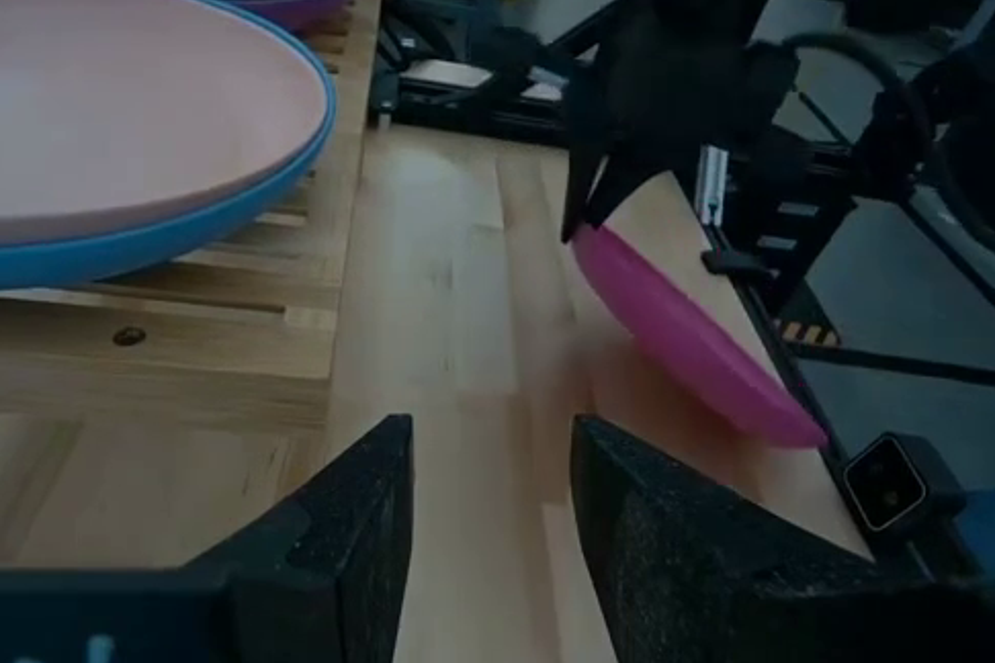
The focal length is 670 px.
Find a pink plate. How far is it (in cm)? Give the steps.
Pixel: (680, 338)
Endpoints: (574, 240), (800, 446)
Size in the image = sqrt((800 - 574)^2 + (446 - 240)^2) = 306 px
Real size ≈ 16.7 cm
Distance from the camera = focal length * real size / size in the image = 670 * 16.7 / 306 = 36.6 cm
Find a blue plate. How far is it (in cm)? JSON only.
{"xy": [66, 260], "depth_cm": 14.5}
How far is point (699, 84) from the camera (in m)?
0.29
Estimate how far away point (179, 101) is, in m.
0.24
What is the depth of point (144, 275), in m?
0.20
